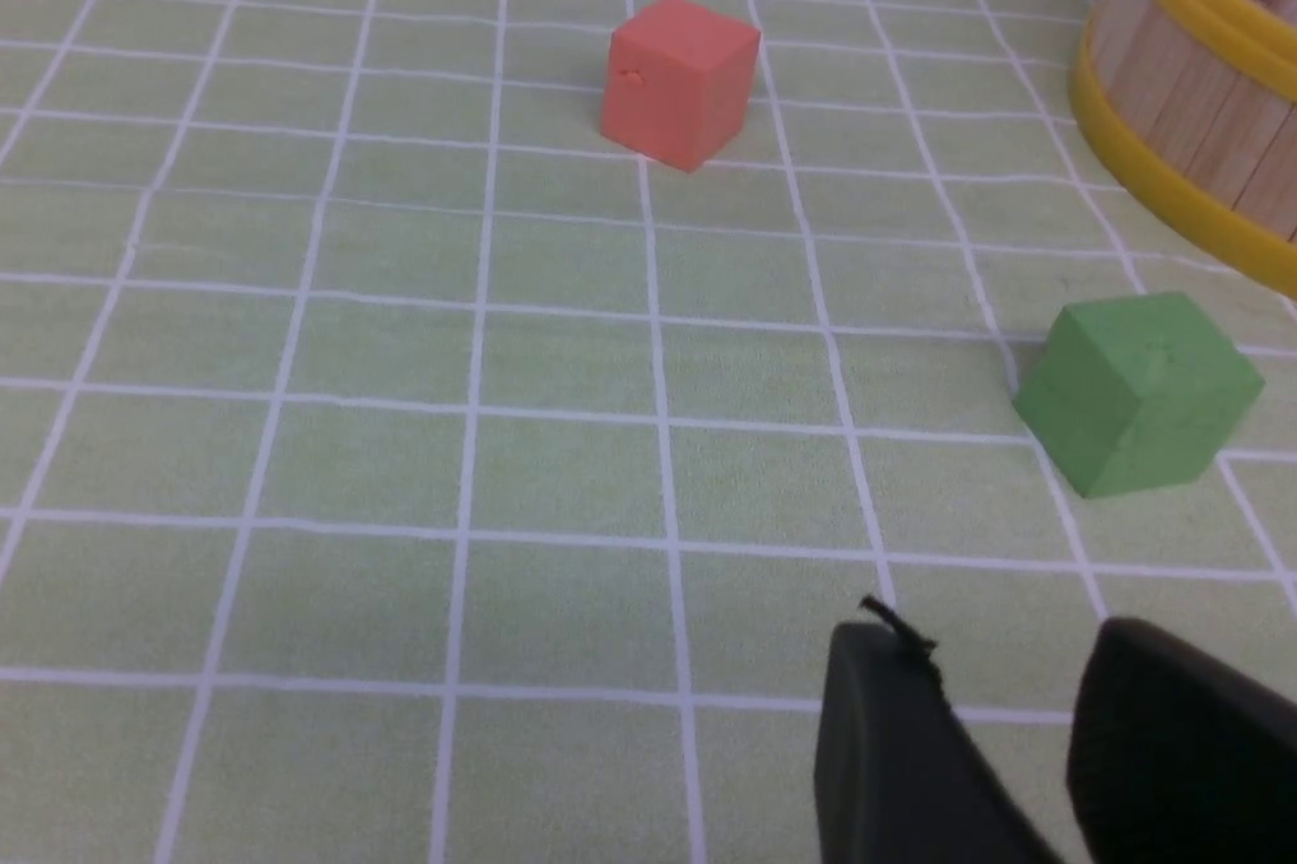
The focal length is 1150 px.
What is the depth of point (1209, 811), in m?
0.093
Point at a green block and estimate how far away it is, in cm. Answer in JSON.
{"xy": [1137, 393], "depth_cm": 26.1}
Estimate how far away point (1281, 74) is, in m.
0.325
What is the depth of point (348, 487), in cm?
26.5
